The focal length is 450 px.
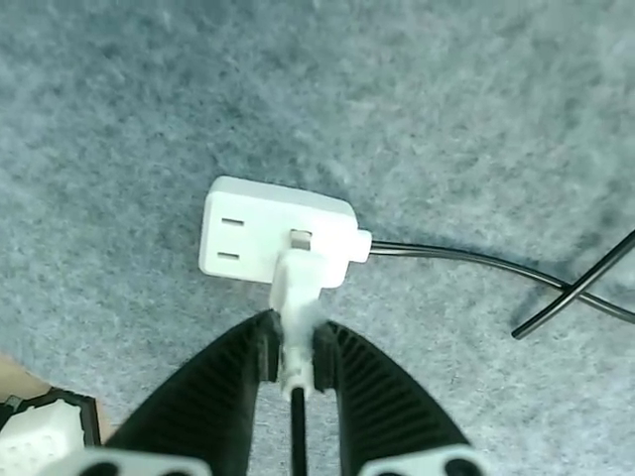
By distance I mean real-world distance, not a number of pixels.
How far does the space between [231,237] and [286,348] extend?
55mm

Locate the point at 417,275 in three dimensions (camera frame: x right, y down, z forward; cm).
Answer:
(4.0, 1.6, 20.1)

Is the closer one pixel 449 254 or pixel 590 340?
pixel 449 254

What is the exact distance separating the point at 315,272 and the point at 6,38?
128 millimetres

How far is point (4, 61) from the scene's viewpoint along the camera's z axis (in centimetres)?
15.0

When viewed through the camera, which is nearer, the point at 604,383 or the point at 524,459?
the point at 604,383

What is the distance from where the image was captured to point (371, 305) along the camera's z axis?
0.21m

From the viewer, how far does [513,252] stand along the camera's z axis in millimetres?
200

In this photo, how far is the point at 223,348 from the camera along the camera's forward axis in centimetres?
10.8

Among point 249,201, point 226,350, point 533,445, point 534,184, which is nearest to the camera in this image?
point 226,350

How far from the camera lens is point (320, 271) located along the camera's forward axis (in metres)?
0.14

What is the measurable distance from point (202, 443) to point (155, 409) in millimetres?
13

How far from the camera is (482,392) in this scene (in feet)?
0.80

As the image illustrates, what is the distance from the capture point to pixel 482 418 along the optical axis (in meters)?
0.25

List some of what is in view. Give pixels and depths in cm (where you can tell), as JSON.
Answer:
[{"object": "white plug", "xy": [300, 273], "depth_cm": 13.4}, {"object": "white outlet block", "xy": [249, 228]}, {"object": "black cord", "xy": [446, 256]}]

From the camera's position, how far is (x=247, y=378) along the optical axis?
0.340 ft

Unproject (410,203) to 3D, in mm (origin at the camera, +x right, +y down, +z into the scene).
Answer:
(34, -15, 187)

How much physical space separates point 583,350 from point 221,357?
0.654ft
